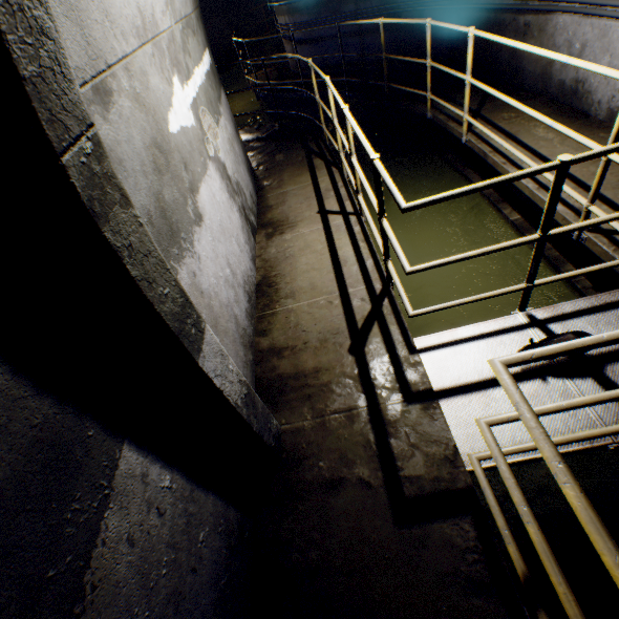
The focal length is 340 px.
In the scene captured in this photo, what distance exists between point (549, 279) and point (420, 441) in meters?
1.54

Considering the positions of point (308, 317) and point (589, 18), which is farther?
point (589, 18)

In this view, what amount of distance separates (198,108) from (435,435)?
3493mm

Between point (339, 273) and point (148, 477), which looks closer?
point (148, 477)

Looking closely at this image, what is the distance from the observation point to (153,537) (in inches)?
50.5

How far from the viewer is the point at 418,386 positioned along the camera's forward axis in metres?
2.52

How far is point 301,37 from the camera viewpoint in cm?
889

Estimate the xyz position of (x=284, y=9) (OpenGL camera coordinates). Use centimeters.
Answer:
(-65, 792, -876)

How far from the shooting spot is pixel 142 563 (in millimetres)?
1196

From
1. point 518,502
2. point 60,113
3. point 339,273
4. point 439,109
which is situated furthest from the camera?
point 439,109

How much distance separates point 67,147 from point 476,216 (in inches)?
207

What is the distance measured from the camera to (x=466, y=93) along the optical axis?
4441mm

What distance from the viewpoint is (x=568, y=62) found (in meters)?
2.72

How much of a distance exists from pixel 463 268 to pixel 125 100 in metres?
4.13

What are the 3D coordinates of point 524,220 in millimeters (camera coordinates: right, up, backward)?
(2792, 1158, -4375)

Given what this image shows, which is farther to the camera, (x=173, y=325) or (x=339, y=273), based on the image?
(x=339, y=273)

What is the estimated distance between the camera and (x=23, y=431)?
2.87 ft

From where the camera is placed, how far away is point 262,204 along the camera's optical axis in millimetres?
5045

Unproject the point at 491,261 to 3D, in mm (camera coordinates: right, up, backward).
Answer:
(2404, 635, -4446)

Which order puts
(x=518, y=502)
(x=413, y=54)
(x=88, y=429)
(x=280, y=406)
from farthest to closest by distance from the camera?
(x=413, y=54) > (x=280, y=406) > (x=518, y=502) > (x=88, y=429)

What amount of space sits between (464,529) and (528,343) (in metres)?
1.40

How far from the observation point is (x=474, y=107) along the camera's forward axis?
5362 mm

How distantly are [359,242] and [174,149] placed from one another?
84.8 inches
